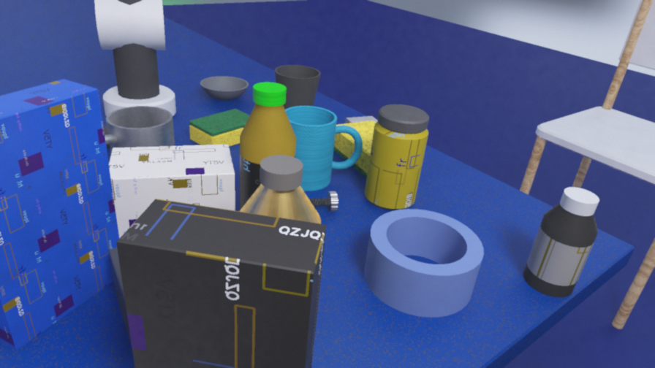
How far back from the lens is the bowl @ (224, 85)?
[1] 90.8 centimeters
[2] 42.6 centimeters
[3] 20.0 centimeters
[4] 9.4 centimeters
1
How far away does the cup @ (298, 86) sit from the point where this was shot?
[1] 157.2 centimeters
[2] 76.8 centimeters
2
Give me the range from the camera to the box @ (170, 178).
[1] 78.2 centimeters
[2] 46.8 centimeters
2
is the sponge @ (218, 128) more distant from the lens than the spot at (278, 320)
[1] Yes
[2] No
1
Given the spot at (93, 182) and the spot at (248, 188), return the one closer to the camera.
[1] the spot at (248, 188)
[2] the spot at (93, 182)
2
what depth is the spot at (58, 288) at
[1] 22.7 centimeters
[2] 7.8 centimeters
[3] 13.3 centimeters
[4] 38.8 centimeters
4
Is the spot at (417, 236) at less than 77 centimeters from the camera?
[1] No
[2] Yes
2
